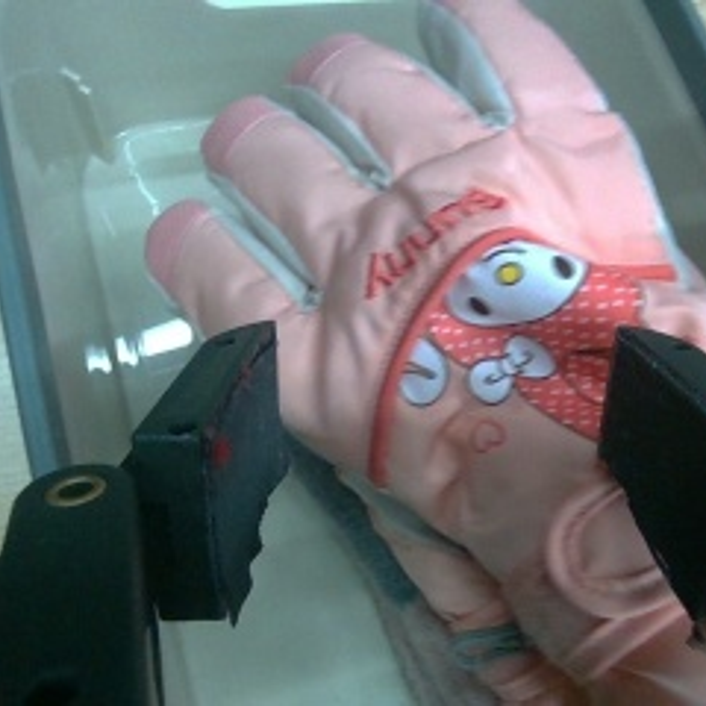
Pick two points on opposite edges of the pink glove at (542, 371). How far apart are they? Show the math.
Actual span ≈ 8.2 cm
Edges: (378, 528), (672, 248)
Span in pixels = sqrt((672 - 378)^2 + (528 - 248)^2) = 406 px
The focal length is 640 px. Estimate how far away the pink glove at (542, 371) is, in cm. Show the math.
Depth = focal length * actual span / span in pixels = 640 * 8.2 / 406 = 12.9 cm
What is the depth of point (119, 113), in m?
0.21
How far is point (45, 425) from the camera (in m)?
0.11
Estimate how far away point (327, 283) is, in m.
0.13
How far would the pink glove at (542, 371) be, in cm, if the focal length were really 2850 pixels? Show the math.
Depth = focal length * actual span / span in pixels = 2850 * 8.2 / 406 = 57.6 cm
